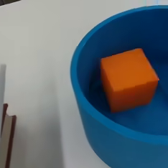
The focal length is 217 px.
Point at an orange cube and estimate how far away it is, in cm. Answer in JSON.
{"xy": [128, 78], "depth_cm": 25.0}
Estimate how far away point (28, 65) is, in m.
0.38
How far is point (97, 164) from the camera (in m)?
0.26
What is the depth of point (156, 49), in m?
0.28
